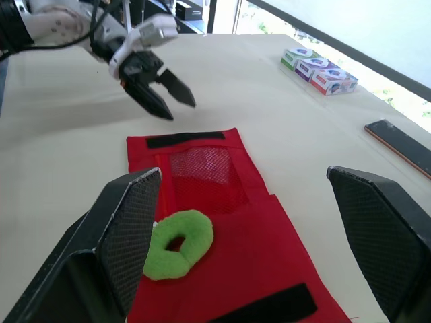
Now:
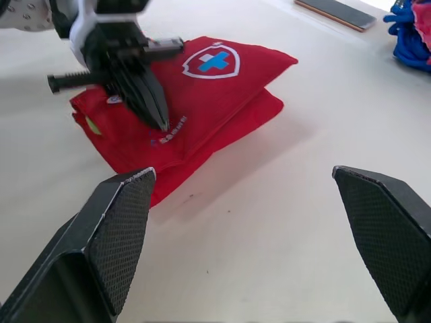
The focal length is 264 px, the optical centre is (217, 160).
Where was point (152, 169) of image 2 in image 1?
on the gripper
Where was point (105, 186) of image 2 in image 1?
on the gripper
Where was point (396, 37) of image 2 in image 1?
out of view
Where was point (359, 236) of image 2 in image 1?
on the gripper
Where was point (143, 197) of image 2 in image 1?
on the gripper
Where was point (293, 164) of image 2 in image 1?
out of view
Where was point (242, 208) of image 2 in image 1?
out of view
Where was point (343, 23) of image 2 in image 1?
[415, 166]
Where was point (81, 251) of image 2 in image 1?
on the gripper
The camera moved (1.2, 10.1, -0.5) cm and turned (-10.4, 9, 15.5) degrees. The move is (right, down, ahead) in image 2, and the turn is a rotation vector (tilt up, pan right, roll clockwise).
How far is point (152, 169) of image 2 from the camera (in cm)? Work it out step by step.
Same point in image 1: it moves with the camera, so can't triangulate
Depth by eye ≈ 10.0 cm
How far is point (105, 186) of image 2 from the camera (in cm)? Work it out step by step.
Same point in image 1: it moves with the camera, so can't triangulate
Depth by eye ≈ 7.6 cm
